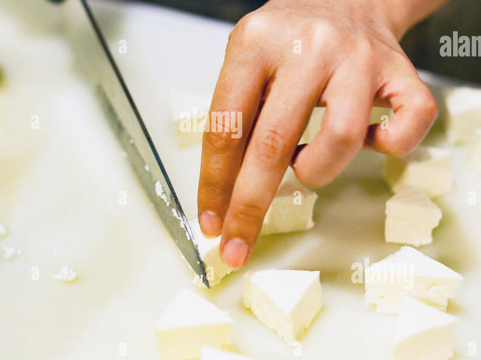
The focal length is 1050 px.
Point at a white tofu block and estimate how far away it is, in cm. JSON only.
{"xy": [409, 281], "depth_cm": 43.5}
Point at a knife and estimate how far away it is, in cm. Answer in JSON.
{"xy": [115, 93], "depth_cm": 51.2}
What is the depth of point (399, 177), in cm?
48.8
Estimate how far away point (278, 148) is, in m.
0.413
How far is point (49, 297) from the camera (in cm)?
45.2
